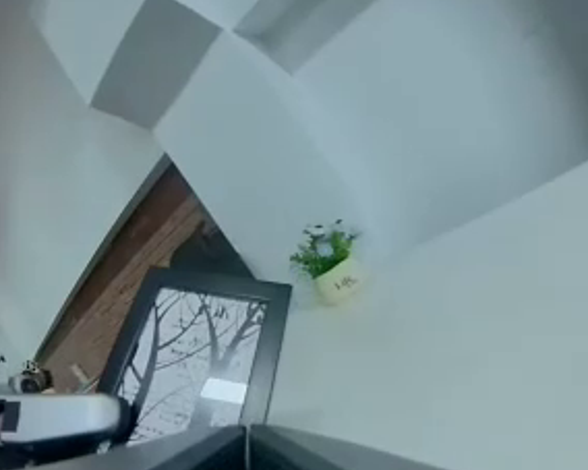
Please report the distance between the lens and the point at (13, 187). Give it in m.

1.628

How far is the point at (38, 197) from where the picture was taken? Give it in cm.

151.6

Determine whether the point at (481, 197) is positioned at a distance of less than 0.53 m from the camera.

No

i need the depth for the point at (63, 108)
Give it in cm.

118.1

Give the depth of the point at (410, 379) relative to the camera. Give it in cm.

34.6

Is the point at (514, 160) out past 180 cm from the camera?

No

